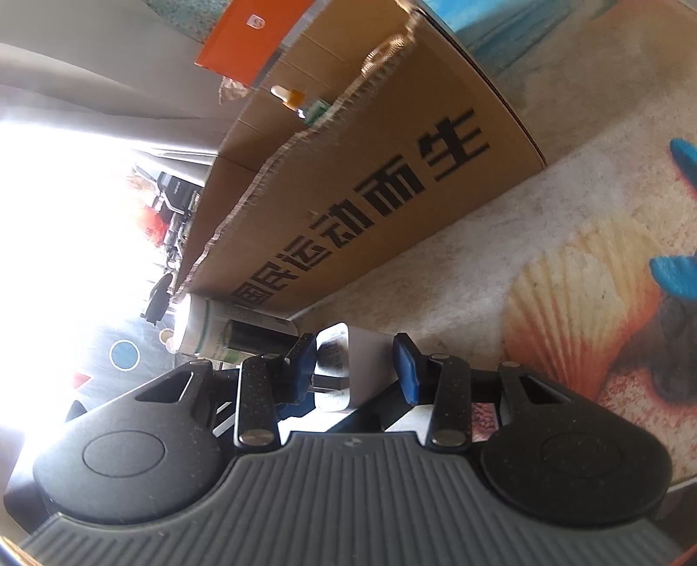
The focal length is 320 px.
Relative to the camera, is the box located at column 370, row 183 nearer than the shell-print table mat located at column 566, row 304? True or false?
false
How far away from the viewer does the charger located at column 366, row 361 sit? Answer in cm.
13.4 cm
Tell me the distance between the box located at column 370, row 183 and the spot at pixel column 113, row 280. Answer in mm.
2505 mm
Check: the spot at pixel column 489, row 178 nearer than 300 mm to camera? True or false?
true
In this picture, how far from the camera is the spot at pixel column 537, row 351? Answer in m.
0.133 m
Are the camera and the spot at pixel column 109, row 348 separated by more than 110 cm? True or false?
true
